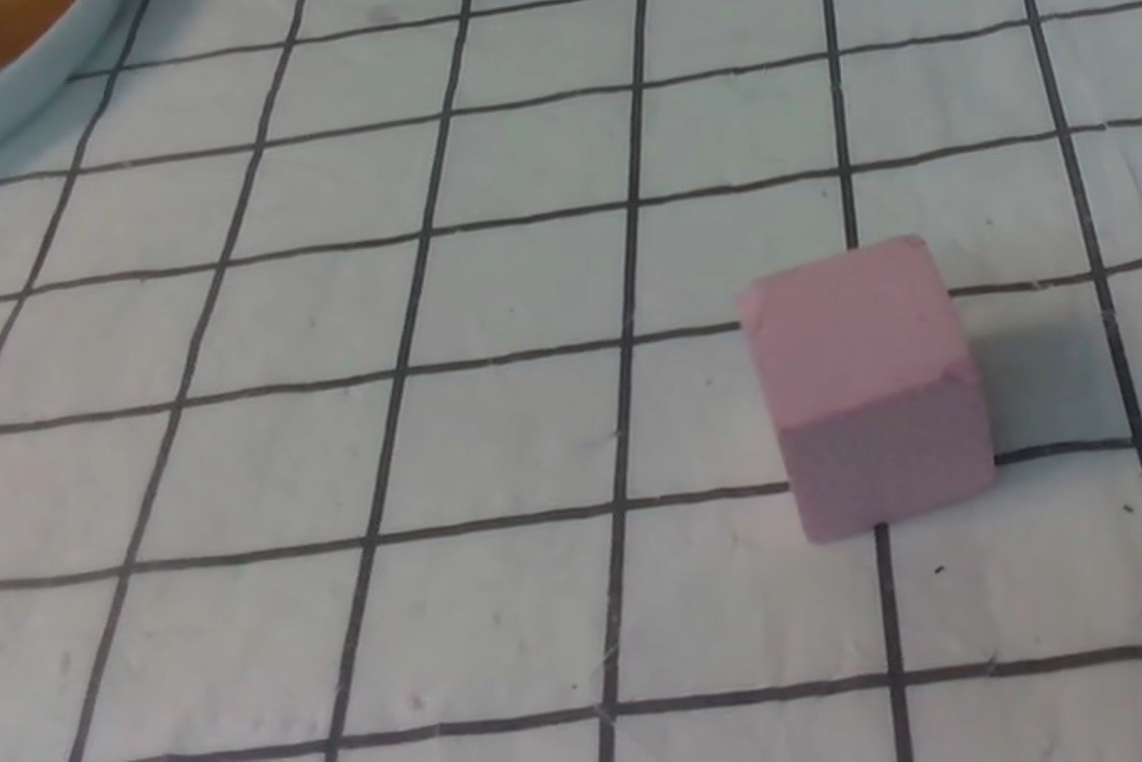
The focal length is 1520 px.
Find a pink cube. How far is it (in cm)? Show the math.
Position in the image: (850, 322)
Endpoints: (832, 258), (911, 515)
Size in the image = sqrt((911 - 832)^2 + (515 - 258)^2) = 269 px
True size: about 4.6 cm
Depth = focal length * true size / size in the image = 1520 * 4.6 / 269 = 26.0 cm
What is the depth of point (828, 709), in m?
0.247
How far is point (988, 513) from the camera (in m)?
0.266
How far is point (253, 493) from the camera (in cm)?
30.1
